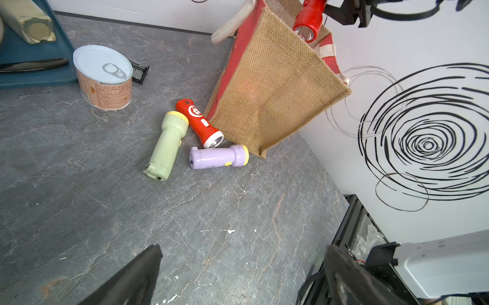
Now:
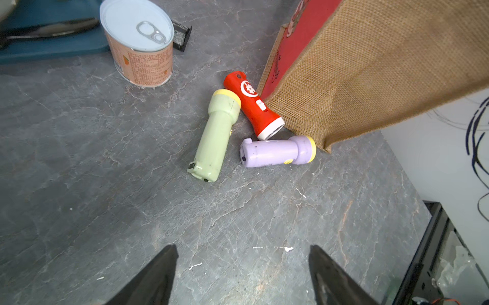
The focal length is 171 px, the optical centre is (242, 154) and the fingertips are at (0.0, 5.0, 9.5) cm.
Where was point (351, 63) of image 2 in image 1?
[261, 93]
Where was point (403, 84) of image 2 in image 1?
[293, 106]
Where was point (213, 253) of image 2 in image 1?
[165, 236]
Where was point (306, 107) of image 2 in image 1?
[240, 124]
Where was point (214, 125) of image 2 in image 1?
[166, 136]
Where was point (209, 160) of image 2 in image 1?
[161, 162]
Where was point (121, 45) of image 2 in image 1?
[89, 79]
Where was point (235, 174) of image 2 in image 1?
[185, 176]
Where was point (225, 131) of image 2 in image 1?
[175, 141]
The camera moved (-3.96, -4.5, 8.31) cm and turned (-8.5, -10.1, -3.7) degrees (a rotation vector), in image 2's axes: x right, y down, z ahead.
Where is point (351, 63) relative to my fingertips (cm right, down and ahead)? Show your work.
In image 1: (261, 93)
Lens distortion: small
Corrected for the turn = (261, 93) rotated by (8.5, 10.1, 3.7) degrees = (300, 62)
Shift in x = 300 - 351 = -51 px
Pixels from centre = 300 - 242 = 58 px
Depth = (focal length * move right - pixels from centre * move ahead) / shift = (171 * (-3.96) - 58 * 8.31) / (-51) = (-677.16 - 481.98) / (-51) = -1159.14 / (-51) = 22.7 cm
Right of the camera ≈ 14.5 cm
Down from the camera ≈ -11.3 cm
From the fingertips = (right, down, depth) - fingertips = (14.5, -11.3, 22.7) - (0.0, 5.0, 9.5) = (14.5, -16.3, 13.2) cm
Between the fingers? no
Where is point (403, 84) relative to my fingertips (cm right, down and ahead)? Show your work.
In image 1: (293, 106)
Lens distortion: small
Corrected for the turn = (293, 106) rotated by (8.5, 10.1, 3.7) degrees = (337, 77)
Shift in x = 337 - 403 = -66 px
Pixels from centre = 337 - 242 = 95 px
Depth = (focal length * move right - pixels from centre * move ahead) / shift = (171 * (-3.96) - 95 * 8.31) / (-66) = (-677.16 - 789.45) / (-66) = -1466.61 / (-66) = 22.2 cm
Right of the camera ≈ 21.0 cm
Down from the camera ≈ -8.6 cm
From the fingertips = (right, down, depth) - fingertips = (21.0, -8.6, 22.2) - (0.0, 5.0, 9.5) = (21.0, -13.6, 12.7) cm
Between the fingers? no
